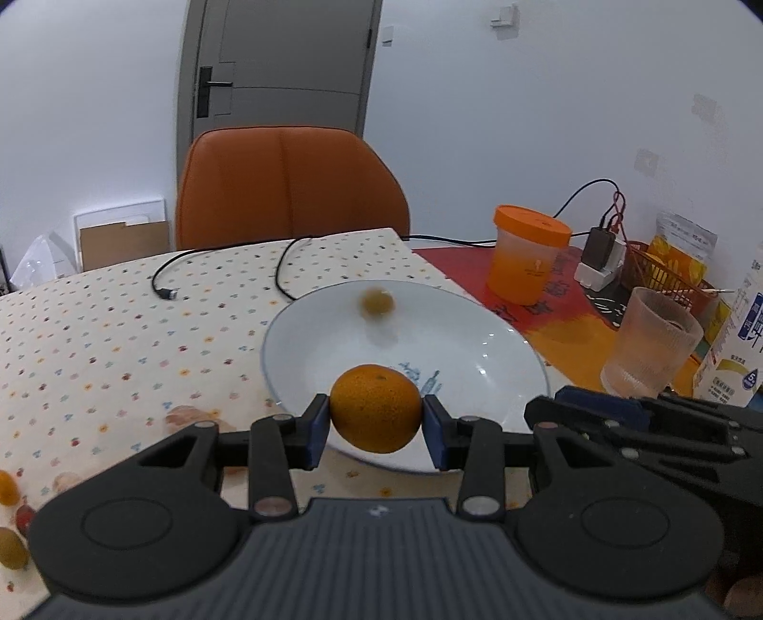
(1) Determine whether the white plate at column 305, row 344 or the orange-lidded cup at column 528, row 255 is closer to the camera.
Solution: white plate
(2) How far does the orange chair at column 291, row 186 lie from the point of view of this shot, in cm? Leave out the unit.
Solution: 63.0
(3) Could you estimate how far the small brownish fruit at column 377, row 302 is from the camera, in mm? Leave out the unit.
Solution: 314
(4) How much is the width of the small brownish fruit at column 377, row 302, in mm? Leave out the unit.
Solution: 31
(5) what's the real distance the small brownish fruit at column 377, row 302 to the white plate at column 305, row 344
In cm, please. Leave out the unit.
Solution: 8.1
